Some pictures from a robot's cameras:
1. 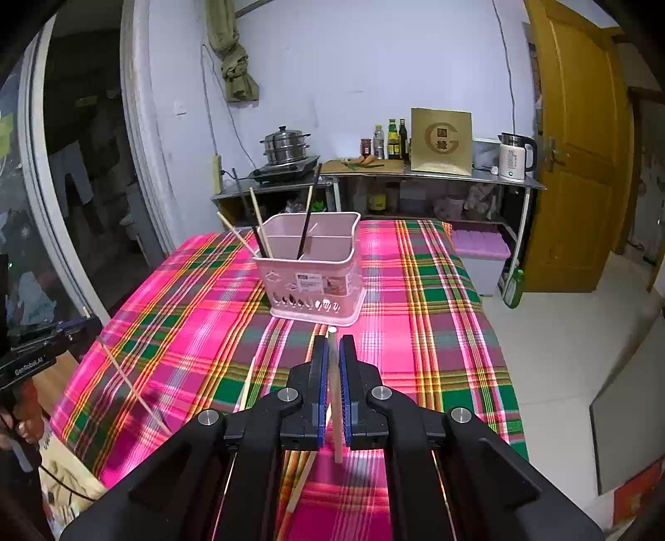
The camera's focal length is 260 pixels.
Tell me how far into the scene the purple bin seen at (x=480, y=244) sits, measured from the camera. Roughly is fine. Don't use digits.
one thousand two hundred fifty-two millimetres

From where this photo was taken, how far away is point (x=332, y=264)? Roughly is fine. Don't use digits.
three hundred nineteen millimetres

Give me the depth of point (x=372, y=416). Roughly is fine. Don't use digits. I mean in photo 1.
sixty-seven millimetres

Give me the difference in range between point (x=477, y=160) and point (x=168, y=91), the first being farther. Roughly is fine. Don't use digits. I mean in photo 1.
two hundred eighty-eight millimetres

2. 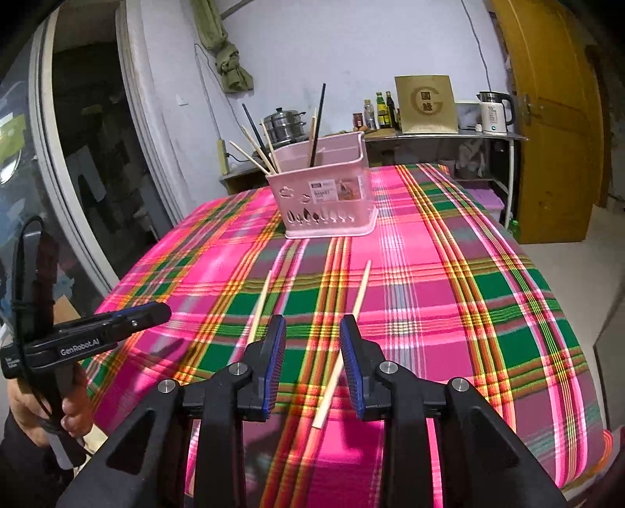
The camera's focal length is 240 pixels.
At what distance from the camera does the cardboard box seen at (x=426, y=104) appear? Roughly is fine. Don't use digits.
eight hundred seventy-one millimetres

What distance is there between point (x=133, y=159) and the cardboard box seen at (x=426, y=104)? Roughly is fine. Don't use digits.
three thousand sixty-four millimetres

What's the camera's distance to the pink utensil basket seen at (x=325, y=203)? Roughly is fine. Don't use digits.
three hundred thirty-six millimetres

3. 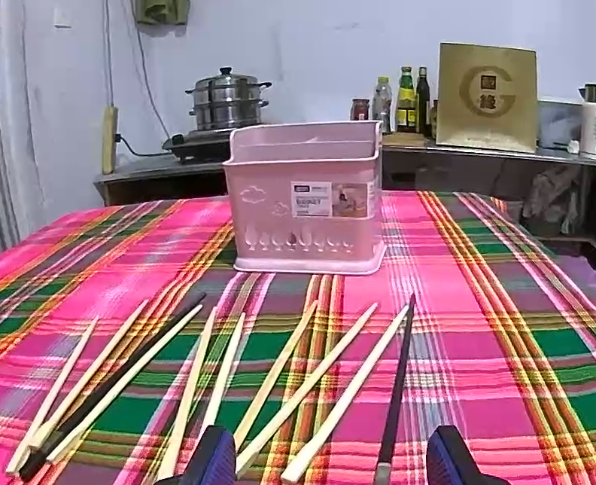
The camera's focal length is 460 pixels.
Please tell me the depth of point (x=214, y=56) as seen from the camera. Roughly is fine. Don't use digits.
one thousand seven hundred eighty-five millimetres

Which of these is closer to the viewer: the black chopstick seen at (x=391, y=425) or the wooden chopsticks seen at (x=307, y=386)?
the black chopstick

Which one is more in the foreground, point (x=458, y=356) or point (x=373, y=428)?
point (x=373, y=428)

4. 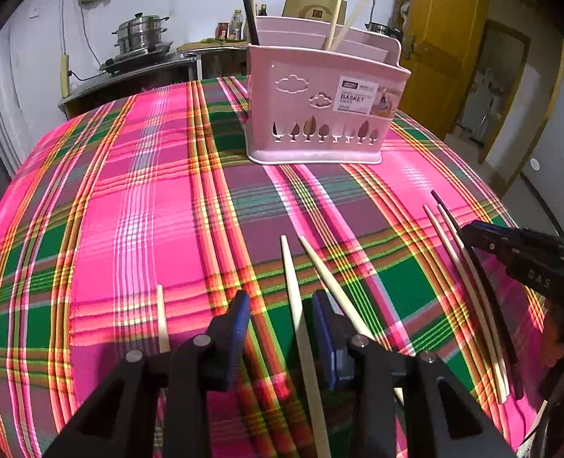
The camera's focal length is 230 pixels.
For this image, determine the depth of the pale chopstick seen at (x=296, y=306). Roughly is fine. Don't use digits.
one hundred twenty-three millimetres

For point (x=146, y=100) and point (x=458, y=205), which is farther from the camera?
point (x=146, y=100)

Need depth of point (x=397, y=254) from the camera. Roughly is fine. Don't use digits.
one hundred fifty-four millimetres

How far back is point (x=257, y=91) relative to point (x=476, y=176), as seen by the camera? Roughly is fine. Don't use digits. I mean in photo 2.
two hundred thirteen millimetres

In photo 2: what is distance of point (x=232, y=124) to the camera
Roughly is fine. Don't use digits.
one thousand four hundred thirty millimetres

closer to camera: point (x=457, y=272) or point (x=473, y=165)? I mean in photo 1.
point (x=457, y=272)

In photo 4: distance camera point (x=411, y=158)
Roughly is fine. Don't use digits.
two hundred fifty-one millimetres

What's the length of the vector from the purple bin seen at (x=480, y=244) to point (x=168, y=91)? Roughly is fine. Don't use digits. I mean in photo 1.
one thousand eight hundred eighty-nine millimetres

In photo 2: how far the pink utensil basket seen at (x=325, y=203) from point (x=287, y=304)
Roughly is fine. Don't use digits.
one hundred fifty-seven millimetres

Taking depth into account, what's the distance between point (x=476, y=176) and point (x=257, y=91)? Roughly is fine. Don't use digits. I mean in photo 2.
one thousand six hundred forty-seven millimetres

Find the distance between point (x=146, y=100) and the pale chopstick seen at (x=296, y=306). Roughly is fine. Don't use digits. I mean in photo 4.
four hundred thirty-eight millimetres

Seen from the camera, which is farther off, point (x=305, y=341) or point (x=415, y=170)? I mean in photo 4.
point (x=415, y=170)

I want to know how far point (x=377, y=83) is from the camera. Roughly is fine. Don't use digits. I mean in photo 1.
one thousand one hundred ninety-six millimetres

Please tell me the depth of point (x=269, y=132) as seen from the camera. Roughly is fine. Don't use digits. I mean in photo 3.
five hundred ten millimetres

